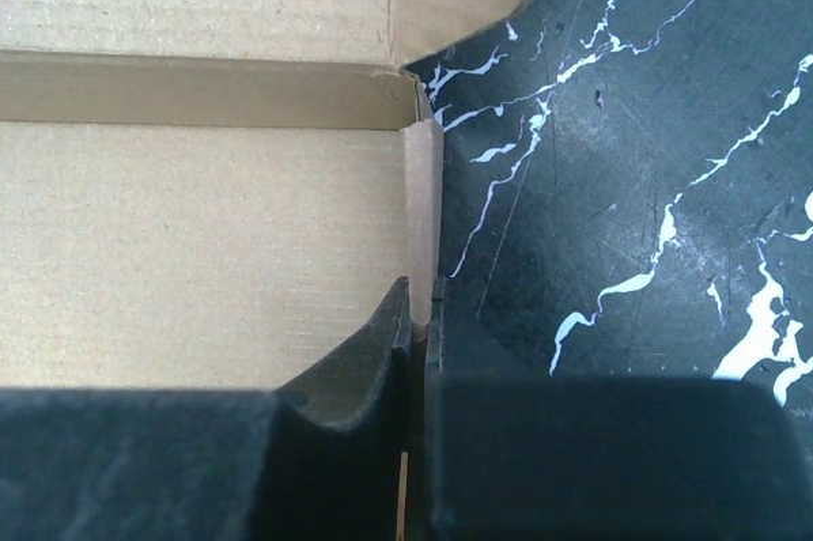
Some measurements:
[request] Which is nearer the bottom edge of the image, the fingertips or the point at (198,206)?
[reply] The fingertips are closer to the bottom edge than the point at (198,206).
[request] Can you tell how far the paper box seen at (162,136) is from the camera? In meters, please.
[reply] 0.160 m.
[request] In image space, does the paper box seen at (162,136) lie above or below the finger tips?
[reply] In the picture, the paper box seen at (162,136) is above the finger tips.
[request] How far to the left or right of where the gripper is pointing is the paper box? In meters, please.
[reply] Maybe 0.072 m to the left.
